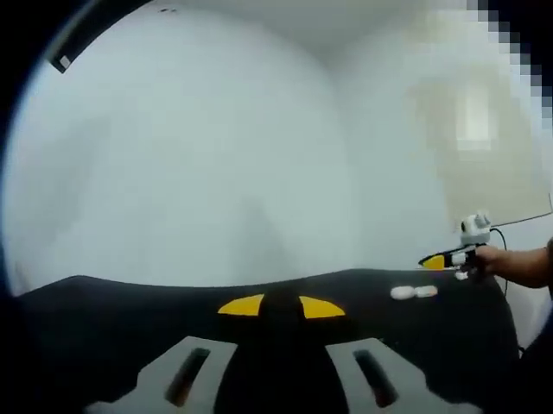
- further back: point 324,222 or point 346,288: point 324,222
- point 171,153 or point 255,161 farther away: point 255,161
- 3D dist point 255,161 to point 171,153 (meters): 0.301
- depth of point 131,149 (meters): 0.390
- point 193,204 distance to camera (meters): 0.511
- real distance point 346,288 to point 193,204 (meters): 0.524
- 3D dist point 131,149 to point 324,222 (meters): 0.800
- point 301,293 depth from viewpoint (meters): 0.463
